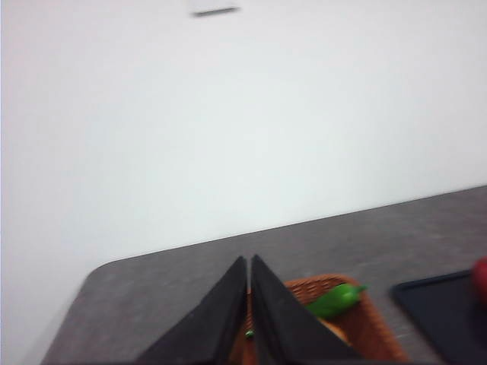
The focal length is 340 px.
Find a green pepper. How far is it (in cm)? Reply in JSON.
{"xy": [342, 296], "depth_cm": 44.7}
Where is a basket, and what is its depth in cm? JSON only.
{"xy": [373, 340], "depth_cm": 40.5}
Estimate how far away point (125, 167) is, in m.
0.71
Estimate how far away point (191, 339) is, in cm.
7.4
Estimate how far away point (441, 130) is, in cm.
80.6
